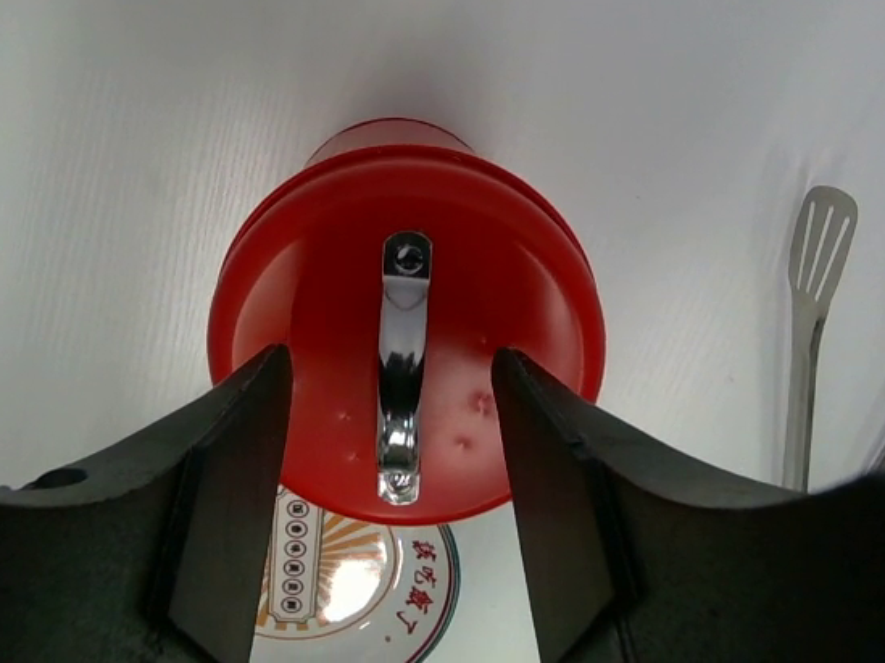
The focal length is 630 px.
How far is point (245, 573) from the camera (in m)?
0.11
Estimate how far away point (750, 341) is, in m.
0.34
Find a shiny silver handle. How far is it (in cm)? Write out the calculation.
Pixel: (408, 250)
Opposite edges: (379, 367), (423, 369)
Size in pixels = sqrt((423 - 379)**2 + (369 - 367)**2) = 44 px
True size ~ 1.0 cm
Distance from the camera = focal length * true size / size in pixels = 630 * 1.0 / 44 = 14.3 cm
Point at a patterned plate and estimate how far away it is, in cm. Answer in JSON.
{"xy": [365, 591], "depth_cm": 37.8}
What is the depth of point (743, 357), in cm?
34.2
